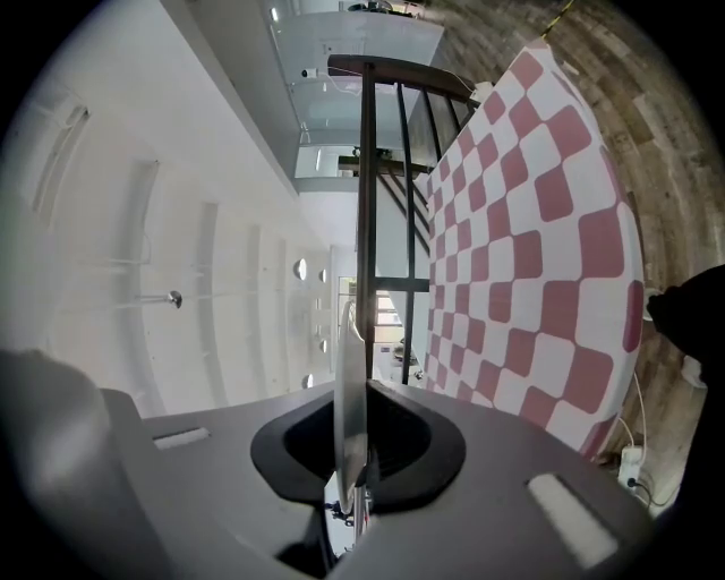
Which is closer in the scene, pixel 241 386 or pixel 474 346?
pixel 474 346

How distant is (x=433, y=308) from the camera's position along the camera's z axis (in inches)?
24.43

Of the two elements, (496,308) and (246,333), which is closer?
(496,308)

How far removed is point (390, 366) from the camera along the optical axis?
5.93 m

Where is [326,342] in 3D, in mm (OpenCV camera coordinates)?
(-1257, 1664, 5614)

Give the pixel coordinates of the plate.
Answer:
(348, 361)

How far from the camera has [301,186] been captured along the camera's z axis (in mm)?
2981

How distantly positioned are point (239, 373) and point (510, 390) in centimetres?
445.8

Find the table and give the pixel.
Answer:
[532, 261]

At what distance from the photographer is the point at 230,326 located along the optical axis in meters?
2.95

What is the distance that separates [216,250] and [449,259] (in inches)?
142.65

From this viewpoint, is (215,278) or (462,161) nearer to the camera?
(462,161)

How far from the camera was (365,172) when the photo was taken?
0.70 m

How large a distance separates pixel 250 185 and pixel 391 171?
2.17 metres

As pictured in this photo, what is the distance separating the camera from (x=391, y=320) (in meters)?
5.76

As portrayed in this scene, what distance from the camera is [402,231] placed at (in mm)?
2146

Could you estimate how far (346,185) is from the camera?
9.958 ft

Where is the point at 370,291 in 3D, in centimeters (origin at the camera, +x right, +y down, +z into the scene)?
(2.9, -0.8, 70.2)

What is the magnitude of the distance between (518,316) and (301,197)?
12.291 ft
